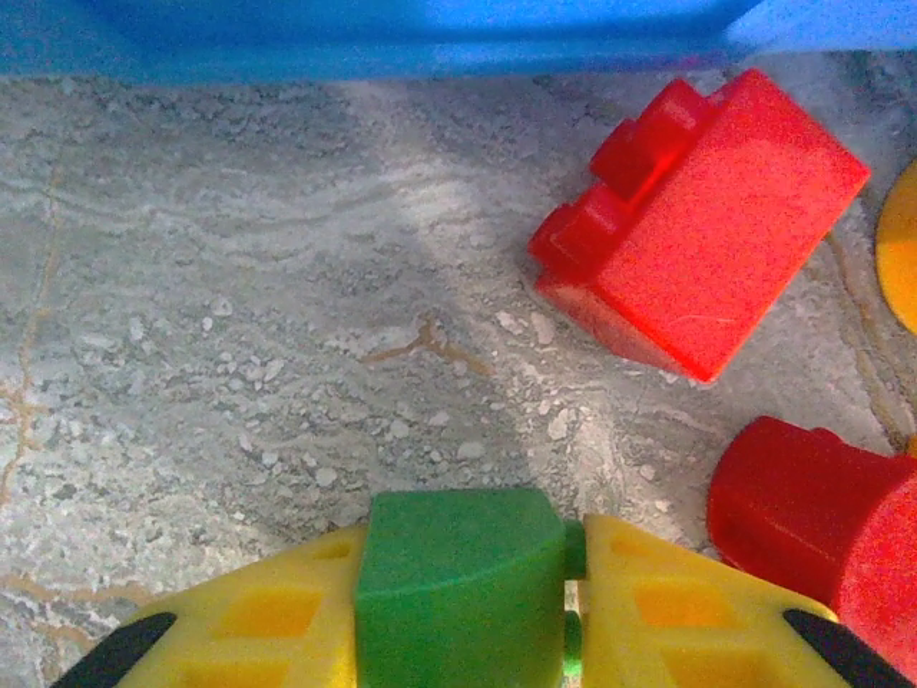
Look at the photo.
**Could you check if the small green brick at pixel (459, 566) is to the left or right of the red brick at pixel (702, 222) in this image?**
left

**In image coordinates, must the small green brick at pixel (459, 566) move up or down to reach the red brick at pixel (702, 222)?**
up

